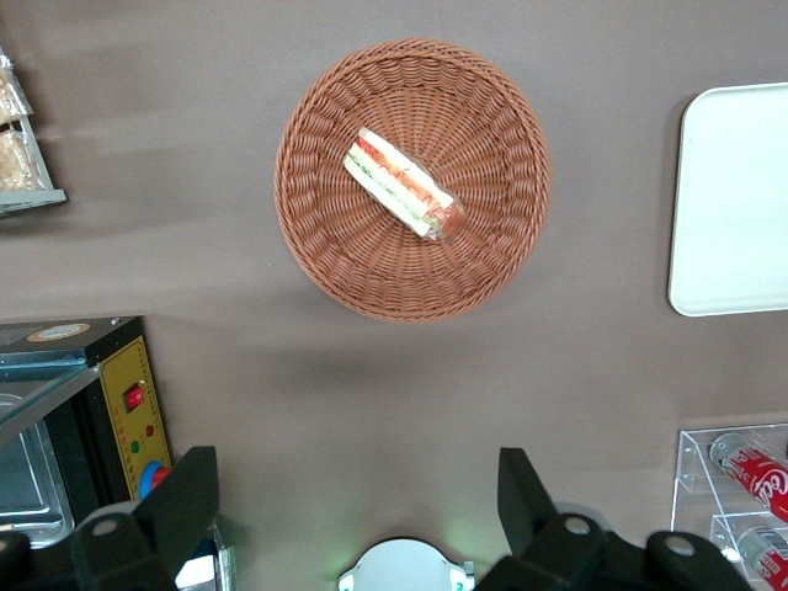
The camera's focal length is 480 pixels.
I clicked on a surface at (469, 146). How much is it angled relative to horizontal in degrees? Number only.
0
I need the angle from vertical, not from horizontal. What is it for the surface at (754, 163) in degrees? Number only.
90
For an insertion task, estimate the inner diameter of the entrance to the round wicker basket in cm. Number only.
27
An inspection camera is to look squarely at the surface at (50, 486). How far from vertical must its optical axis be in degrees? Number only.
11
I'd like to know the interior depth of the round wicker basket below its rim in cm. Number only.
5
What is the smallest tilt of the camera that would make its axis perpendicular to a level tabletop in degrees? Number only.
15
